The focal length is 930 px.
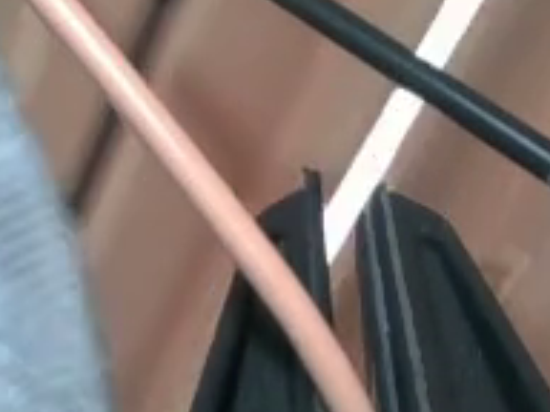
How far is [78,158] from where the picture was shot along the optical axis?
947 mm

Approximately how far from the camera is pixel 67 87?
0.94 m

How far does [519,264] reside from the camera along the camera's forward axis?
78.7 cm

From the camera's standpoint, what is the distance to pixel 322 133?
2.642 feet

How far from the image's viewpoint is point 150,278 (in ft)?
3.04

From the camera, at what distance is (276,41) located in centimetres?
79.9

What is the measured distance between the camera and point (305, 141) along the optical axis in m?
0.82

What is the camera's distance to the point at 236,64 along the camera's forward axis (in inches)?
32.31
